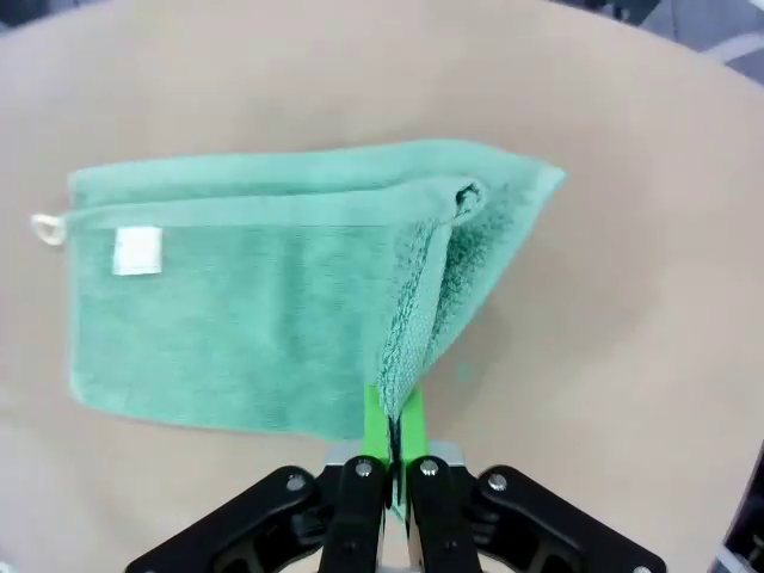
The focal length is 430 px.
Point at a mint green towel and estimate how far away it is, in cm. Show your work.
Pixel: (322, 275)
Edge pixels: (312, 152), (323, 436)
Apparent size = sqrt((323 - 312)^2 + (436 - 152)^2) = 284 px
True size: about 18.6 cm
Distance from the camera = focal length * true size / apparent size = 430 * 18.6 / 284 = 28.2 cm
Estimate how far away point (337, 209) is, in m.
0.257
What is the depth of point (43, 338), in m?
0.274
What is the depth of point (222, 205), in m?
0.258
